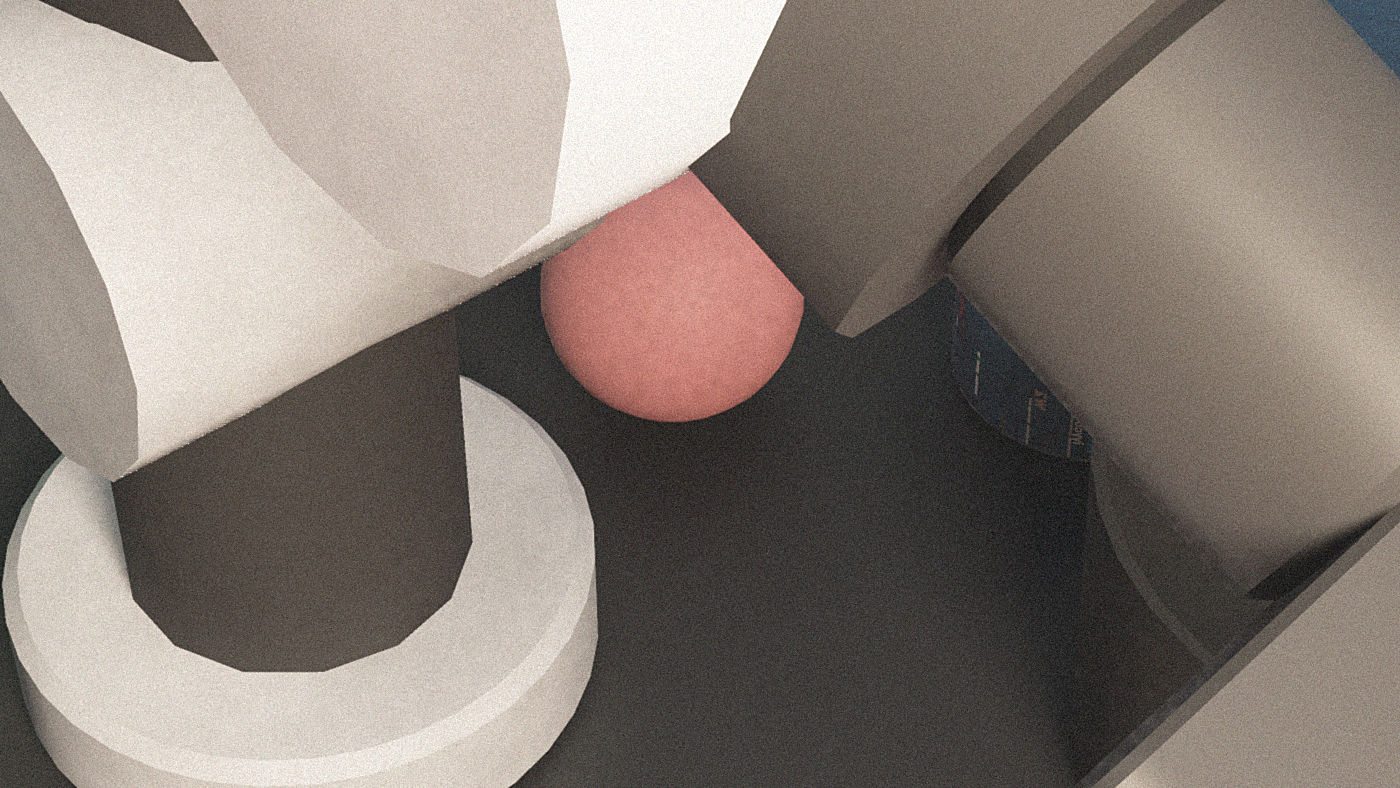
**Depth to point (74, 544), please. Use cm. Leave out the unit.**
77.8

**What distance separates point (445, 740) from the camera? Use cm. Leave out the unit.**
74.0

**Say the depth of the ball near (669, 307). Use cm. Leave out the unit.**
80.8

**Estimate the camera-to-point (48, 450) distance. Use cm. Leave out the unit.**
84.9

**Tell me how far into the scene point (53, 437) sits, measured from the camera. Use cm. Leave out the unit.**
69.6

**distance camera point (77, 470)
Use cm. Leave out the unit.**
79.5

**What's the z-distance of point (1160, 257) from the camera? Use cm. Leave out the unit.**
35.5

